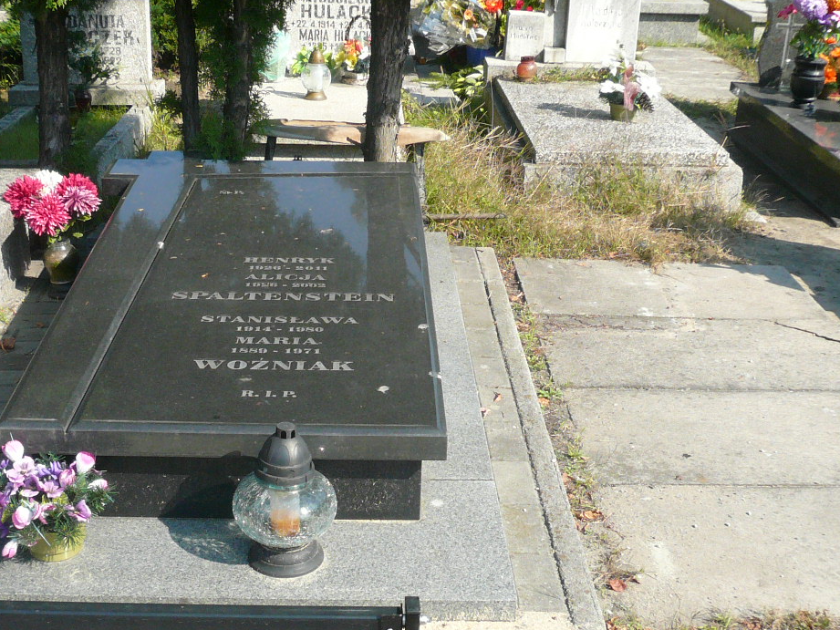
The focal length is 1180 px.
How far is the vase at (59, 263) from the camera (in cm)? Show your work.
Edge pixels: (61, 239), (61, 294)
Physical size ≈ 20.7 cm
Size in the image = 294 - 239 = 55 px
Depth = focal length * physical size / size in the image = 1180 * 20.7 / 55 = 444.1 cm
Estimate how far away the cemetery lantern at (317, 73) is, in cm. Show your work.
Edge pixels: (316, 47), (316, 100)
Physical size ≈ 27.0 cm
Size in the image = 100 - 47 = 53 px
Depth = focal length * physical size / size in the image = 1180 * 27.0 / 53 = 601.1 cm
